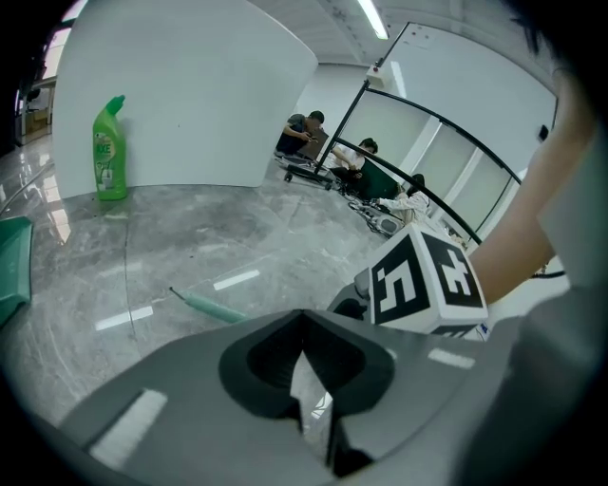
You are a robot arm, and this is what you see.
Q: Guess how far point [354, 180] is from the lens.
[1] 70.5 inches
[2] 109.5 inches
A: 1
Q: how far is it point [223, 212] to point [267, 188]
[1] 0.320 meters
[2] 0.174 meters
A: 1
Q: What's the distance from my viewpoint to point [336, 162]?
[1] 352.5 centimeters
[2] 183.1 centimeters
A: 2
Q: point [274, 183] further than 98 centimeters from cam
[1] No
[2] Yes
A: 1
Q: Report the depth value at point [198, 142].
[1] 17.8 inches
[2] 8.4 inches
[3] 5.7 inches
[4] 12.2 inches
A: 4
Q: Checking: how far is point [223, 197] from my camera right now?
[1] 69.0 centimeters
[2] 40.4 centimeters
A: 2
